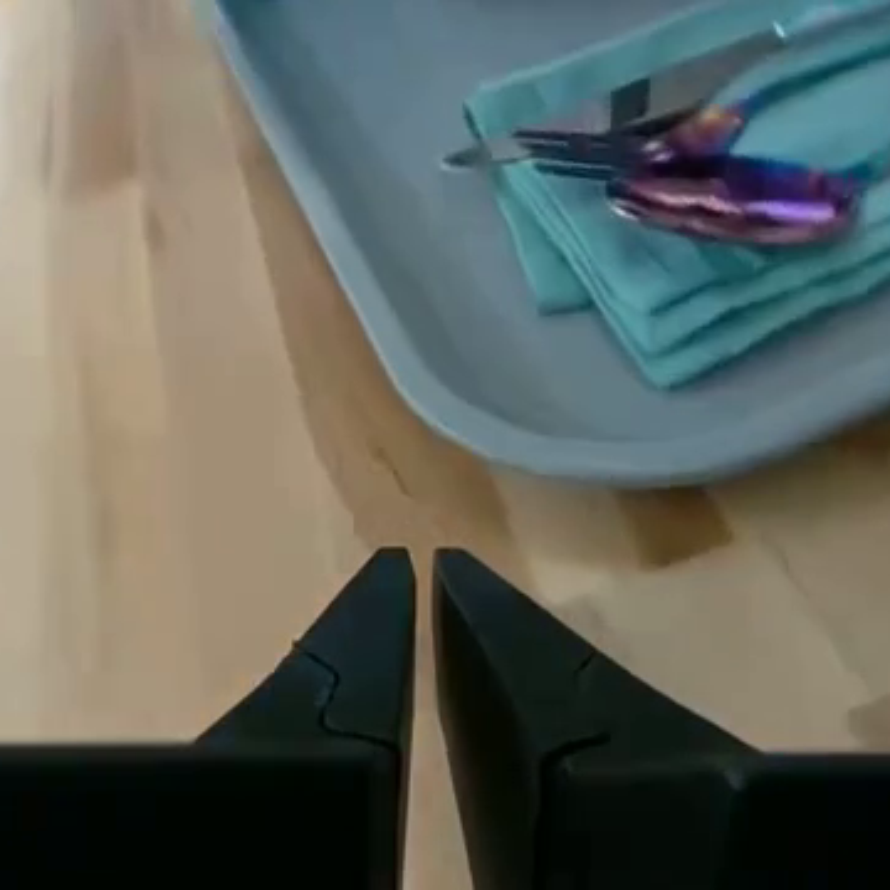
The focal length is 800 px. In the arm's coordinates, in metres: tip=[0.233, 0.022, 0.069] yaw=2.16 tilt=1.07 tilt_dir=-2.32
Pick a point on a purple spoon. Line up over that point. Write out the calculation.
Purple spoon: at (750, 199)
Where the gripper would land: (549, 754)
Gap right in the image ≈ 0.075 m
Gap up in the image ≈ 0.125 m
Image right, in the arm's axes = (cos(yaw), sin(yaw)) = (cos(2.16), sin(2.16)) = (-0.556, 0.831)
Image up, in the arm's axes = (-sin(yaw), cos(yaw)) = (-0.831, -0.556)
Move = gap right × image right + gap up × image up = 0.075 × (-0.556, 0.831) + 0.125 × (-0.831, -0.556) = (-0.146, -0.007) m
New position = tip + move = (0.233, 0.022) + (-0.146, -0.007) = (0.087, 0.015) m
Length of the move = √((-0.146)² + (-0.007)²) = 0.146 m
Lined up before the move (within 0.02 m)? 0.146 ≥ 0.02, so no
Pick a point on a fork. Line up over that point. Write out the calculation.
Fork: at (572, 147)
Where the gripper would land: (549, 754)
Gap right in the image ≈ 0.037 m
Gap up in the image ≈ 0.170 m
Image right, in the arm's axes = (cos(yaw), sin(yaw)) = (cos(2.16), sin(2.16)) = (-0.556, 0.831)
Image up, in the arm's axes = (-sin(yaw), cos(yaw)) = (-0.831, -0.556)
Move = gap right × image right + gap up × image up = 0.037 × (-0.556, 0.831) + 0.170 × (-0.831, -0.556) = (-0.162, -0.064) m
New position = tip + move = (0.233, 0.022) + (-0.162, -0.064) = (0.071, -0.042) m
Length of the move = √((-0.162)² + (-0.064)²) = 0.174 m
Lined up before the move (within 0.02 m)? 0.174 ≥ 0.02, so no
